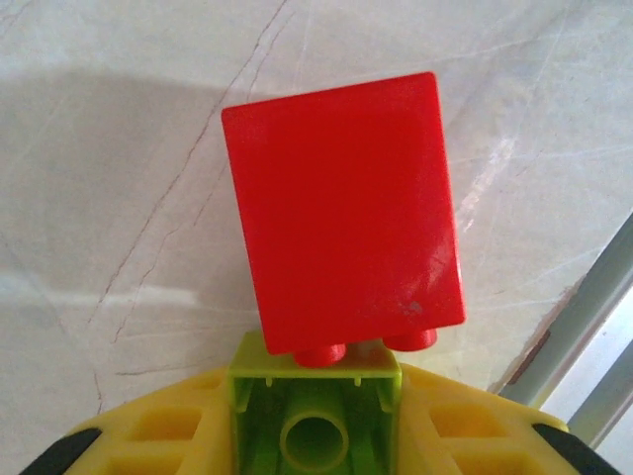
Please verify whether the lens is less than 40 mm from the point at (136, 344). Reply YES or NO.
NO
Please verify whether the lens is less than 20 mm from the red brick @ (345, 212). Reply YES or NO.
NO
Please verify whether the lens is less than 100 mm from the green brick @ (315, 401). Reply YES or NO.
YES
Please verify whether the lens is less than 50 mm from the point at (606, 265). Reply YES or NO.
NO
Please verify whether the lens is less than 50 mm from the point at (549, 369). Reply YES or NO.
NO
